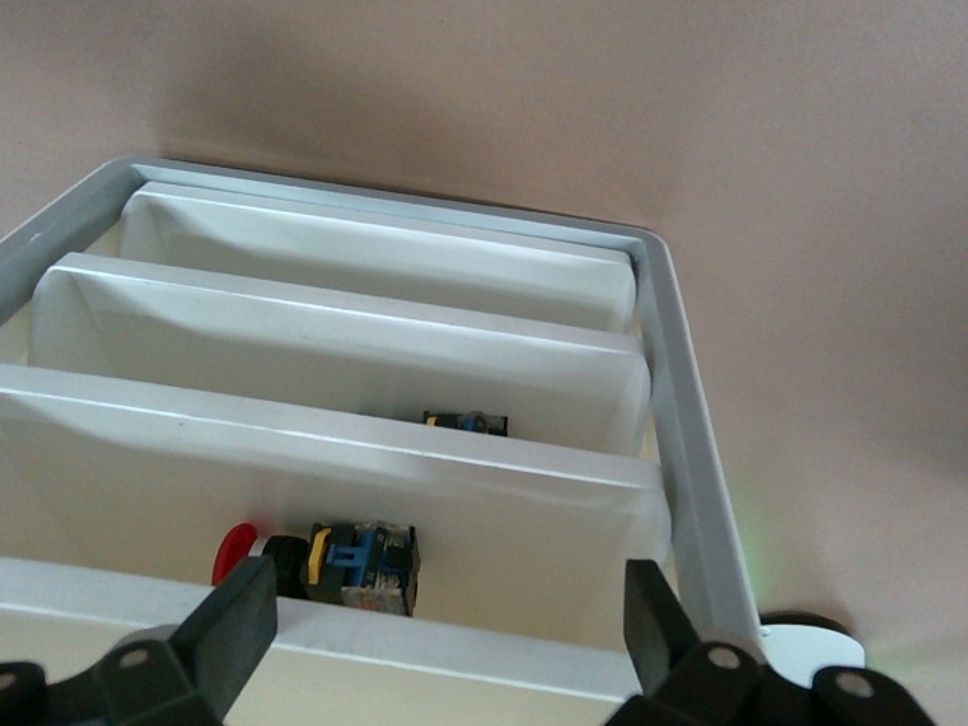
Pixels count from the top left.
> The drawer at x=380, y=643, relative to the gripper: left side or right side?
Left.
